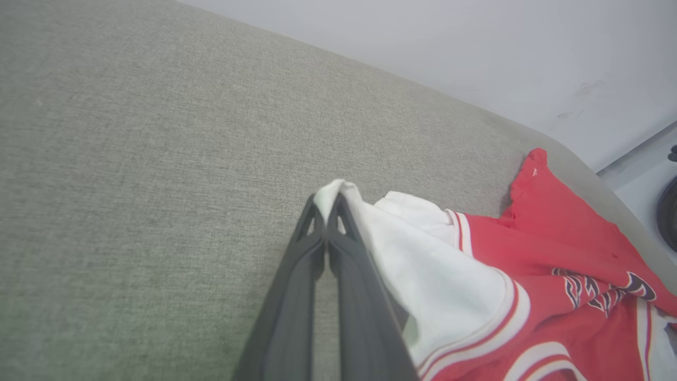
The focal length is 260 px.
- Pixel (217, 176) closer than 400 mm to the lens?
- yes
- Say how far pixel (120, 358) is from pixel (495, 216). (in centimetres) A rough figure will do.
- 28 cm
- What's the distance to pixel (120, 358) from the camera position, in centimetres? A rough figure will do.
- 10 cm
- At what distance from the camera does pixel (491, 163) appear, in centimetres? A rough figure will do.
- 32 cm
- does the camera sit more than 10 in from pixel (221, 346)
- no
